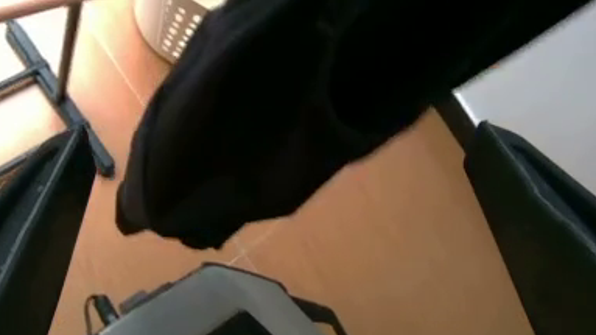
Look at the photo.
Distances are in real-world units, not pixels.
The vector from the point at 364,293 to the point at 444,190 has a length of 45 centimeters.
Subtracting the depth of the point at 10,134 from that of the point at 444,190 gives 58 centimeters.
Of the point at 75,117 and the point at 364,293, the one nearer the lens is the point at 75,117.
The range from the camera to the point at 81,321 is 103 centimeters.
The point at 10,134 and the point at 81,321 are 43 centimeters apart.
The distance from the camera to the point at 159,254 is 115 centimeters.
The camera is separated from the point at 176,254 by 116 centimeters.
